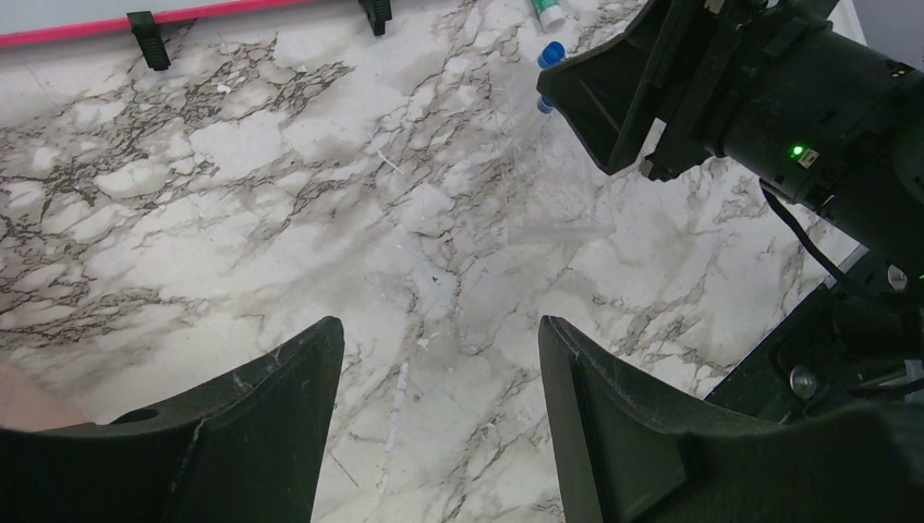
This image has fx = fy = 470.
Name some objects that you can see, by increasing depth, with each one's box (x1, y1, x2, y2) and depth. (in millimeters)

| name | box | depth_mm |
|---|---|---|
| black clip | [127, 11, 171, 71] | 281 |
| clear plastic bag | [495, 66, 616, 244] | 388 |

